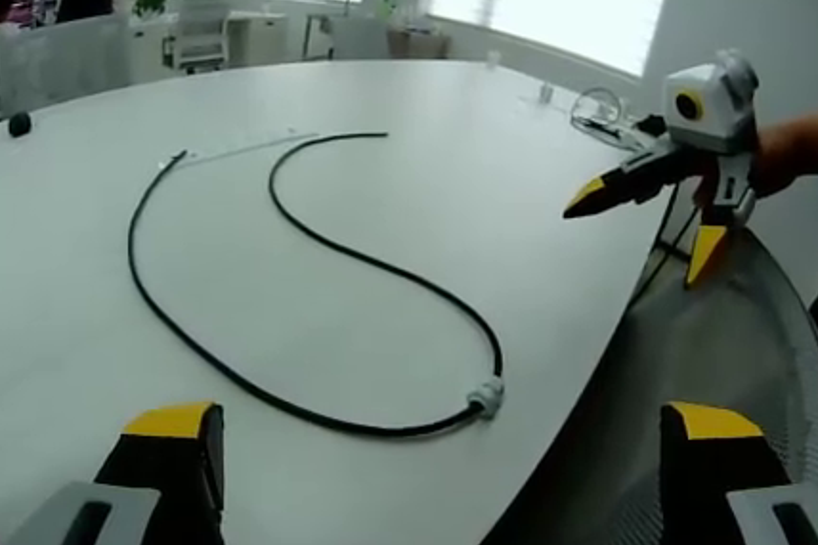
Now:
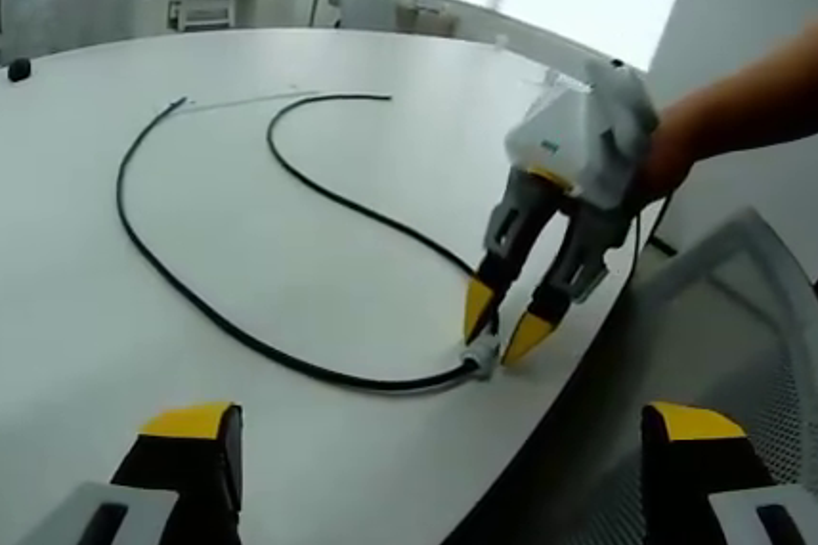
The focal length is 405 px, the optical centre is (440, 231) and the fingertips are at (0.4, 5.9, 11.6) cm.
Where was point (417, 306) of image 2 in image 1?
[420, 352]
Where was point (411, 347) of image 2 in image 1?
[415, 392]
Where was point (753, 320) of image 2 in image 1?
[748, 351]
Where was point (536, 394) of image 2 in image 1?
[539, 430]
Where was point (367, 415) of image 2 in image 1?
[376, 461]
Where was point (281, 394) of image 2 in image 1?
[293, 443]
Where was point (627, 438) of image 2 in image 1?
[628, 467]
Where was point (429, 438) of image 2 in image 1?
[435, 479]
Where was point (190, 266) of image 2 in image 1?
[202, 325]
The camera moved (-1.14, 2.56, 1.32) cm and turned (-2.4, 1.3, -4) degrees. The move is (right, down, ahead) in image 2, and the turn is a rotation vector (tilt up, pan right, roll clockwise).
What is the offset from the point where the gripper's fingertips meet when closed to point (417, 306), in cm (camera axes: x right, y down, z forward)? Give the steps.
Same point in image 1: (420, 352)
Lens distortion: too large to triangulate
Depth by eye ≈ 31.5 cm
Right of the camera = (x - centre x) * depth / focal length = (417 - 440) * 31.5 / 405 = -1.8 cm
Down from the camera = (y - centre y) * depth / focal length = (306 - 231) * 31.5 / 405 = 5.8 cm
Offset = (right, down, depth) - fingertips = (-1.8, 5.8, 31.5) - (0.4, 5.9, 11.6) = (-2.2, -0.1, 19.9) cm
Between the fingers? no
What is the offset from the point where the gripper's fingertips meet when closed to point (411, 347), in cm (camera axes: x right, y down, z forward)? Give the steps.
Same point in image 1: (415, 392)
Lens distortion: too large to triangulate
Depth by eye ≈ 27.9 cm
Right of the camera ≈ -2.0 cm
Down from the camera ≈ 8.2 cm
Offset = (right, down, depth) - fingertips = (-2.0, 8.2, 27.9) - (0.4, 5.9, 11.6) = (-2.4, 2.3, 16.3) cm
Between the fingers? no
